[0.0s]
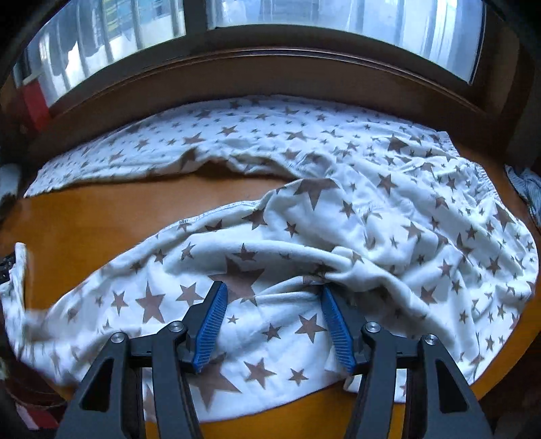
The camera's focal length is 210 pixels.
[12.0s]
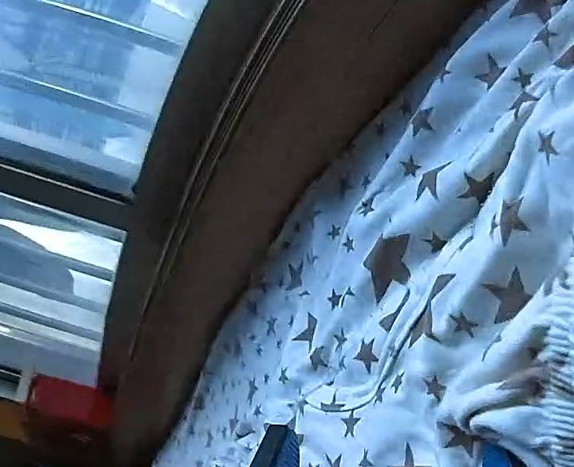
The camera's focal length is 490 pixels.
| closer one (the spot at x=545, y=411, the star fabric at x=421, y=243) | The spot at x=545, y=411. |
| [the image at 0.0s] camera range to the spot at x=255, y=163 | 17.5 cm. |
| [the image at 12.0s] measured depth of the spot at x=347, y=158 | 33.6 cm. |
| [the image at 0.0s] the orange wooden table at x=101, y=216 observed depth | 15.7 cm. |
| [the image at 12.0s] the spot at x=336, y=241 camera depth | 29.8 cm. |
